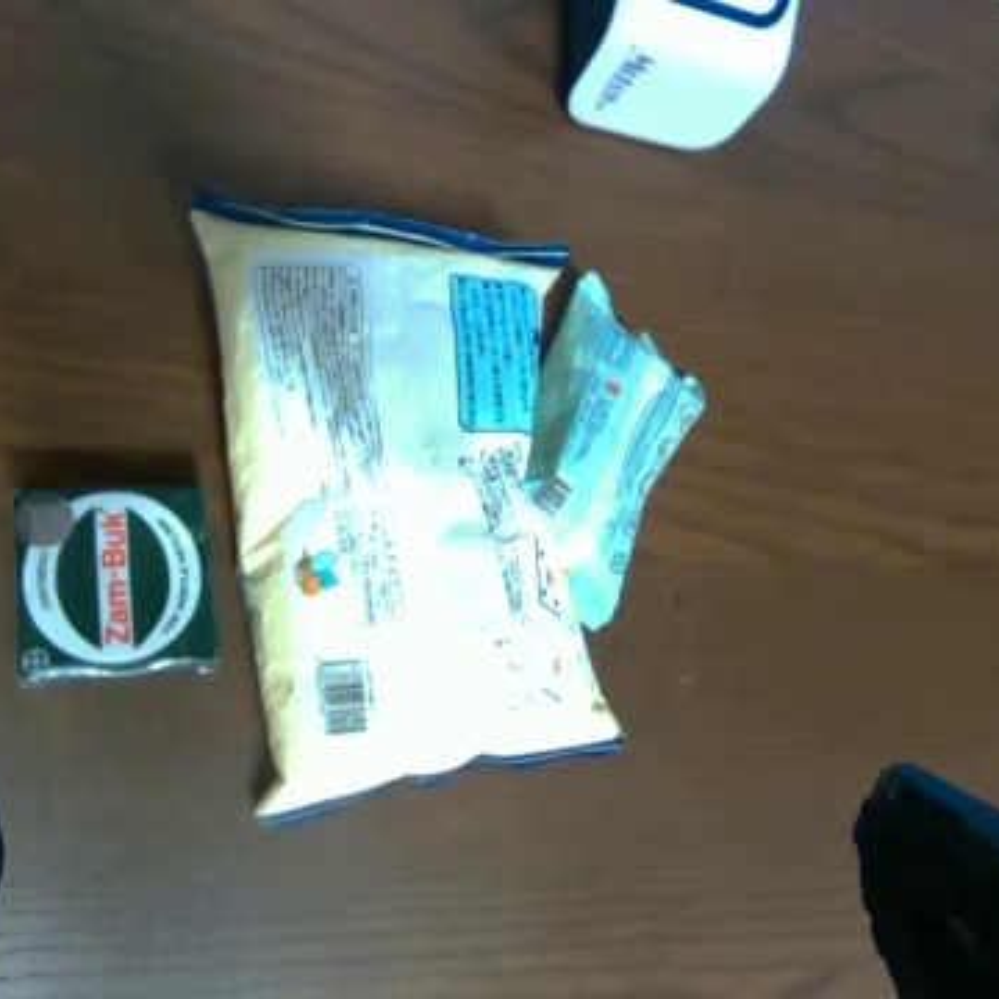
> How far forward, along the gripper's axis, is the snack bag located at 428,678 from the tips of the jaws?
~177 mm
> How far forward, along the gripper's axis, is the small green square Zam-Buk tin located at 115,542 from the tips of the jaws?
~187 mm
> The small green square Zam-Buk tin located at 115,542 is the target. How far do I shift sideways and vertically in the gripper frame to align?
100 mm left, then 69 mm down
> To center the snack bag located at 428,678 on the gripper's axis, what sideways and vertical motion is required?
3 mm right, then 116 mm down
